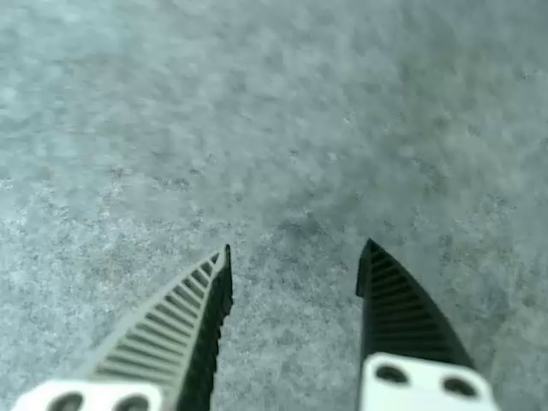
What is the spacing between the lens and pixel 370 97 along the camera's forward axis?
0.184 m

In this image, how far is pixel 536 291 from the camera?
0.192 meters

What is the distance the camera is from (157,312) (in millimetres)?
96

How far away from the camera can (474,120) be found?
0.620 feet

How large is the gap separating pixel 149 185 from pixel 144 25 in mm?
72

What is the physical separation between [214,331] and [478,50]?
0.181 metres

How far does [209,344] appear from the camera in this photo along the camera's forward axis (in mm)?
99

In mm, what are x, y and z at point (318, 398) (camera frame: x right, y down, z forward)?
(21, 90, 182)

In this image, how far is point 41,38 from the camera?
0.171m

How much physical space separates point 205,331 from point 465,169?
0.497ft

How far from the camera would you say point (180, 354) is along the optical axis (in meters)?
0.084

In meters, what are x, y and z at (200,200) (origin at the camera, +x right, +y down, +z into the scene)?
(-0.034, -0.003, 0.178)

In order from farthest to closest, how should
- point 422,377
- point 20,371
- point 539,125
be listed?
point 539,125 → point 20,371 → point 422,377

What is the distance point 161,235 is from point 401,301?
114mm

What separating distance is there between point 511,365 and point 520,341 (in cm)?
1.3

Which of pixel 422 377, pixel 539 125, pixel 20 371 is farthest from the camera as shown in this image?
pixel 539 125

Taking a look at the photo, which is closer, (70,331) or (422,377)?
(422,377)

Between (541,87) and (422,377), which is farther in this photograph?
(541,87)

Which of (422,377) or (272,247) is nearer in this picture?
(422,377)

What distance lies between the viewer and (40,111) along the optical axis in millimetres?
171

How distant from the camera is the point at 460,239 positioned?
0.188 m

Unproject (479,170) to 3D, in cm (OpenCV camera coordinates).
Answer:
(10.0, -1.8, 18.9)

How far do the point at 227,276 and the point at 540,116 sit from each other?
6.94 inches
